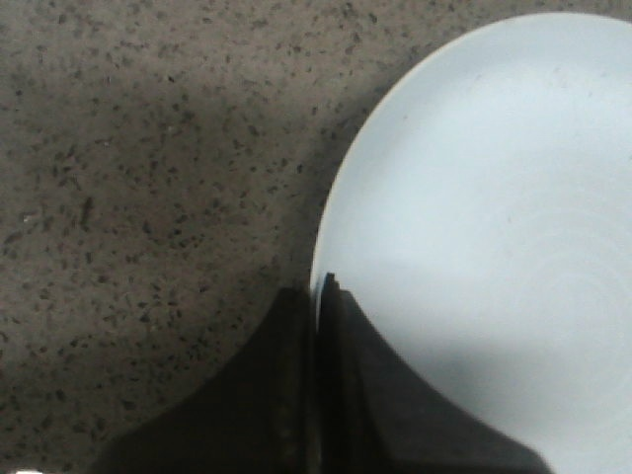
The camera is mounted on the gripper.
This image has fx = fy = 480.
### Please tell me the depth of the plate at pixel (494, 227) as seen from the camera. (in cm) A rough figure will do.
About 16 centimetres from the camera.

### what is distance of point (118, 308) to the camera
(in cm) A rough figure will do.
Depth: 13 centimetres.

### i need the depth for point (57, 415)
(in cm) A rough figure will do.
Point (57, 415) sits about 12 centimetres away.

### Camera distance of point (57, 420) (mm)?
About 120 millimetres from the camera.

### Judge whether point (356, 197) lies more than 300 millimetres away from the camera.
no

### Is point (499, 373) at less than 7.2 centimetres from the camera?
no

